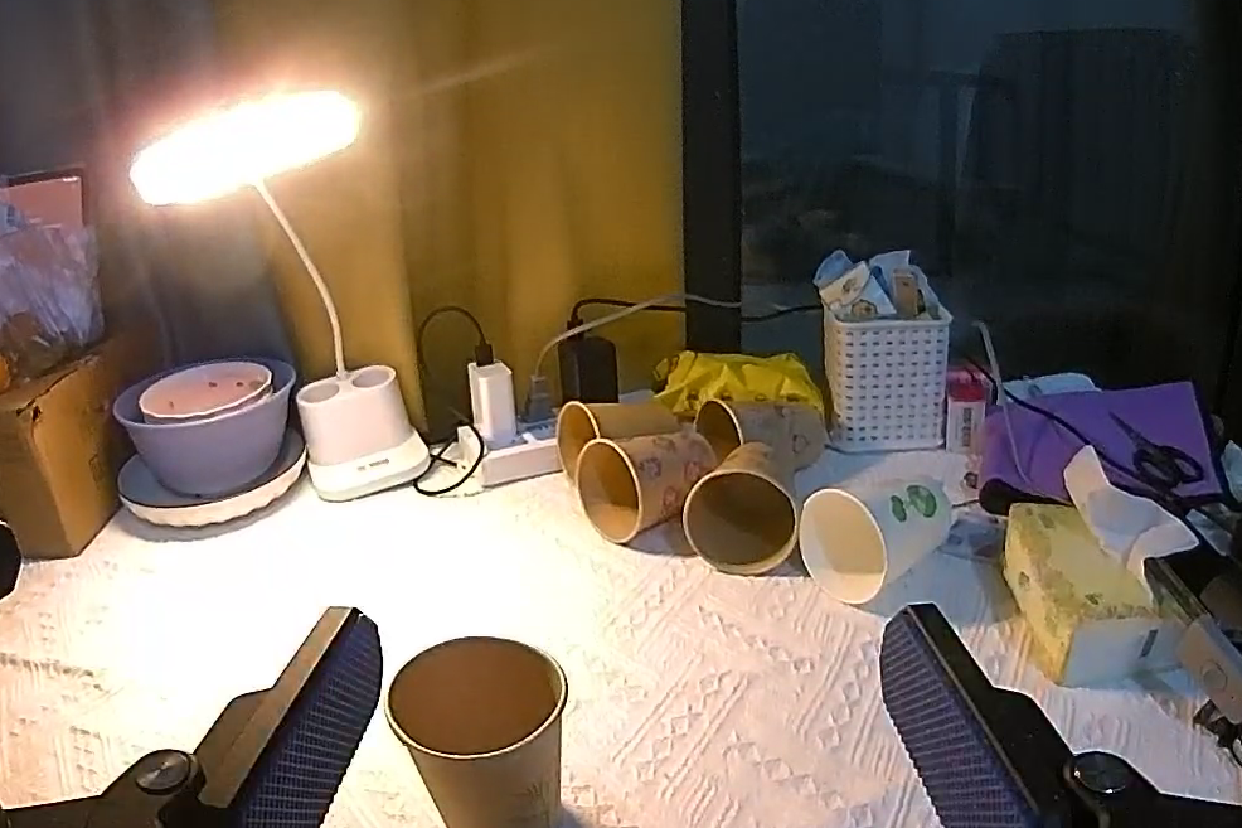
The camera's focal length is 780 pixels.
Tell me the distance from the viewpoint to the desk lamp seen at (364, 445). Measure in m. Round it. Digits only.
0.62

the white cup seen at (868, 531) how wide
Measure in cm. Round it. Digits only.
6

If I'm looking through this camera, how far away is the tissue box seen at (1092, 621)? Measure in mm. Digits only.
334

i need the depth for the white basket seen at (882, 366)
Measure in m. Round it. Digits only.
0.60

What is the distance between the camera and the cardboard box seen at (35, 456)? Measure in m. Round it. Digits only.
0.45

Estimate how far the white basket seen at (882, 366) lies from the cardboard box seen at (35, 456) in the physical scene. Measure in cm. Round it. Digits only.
66

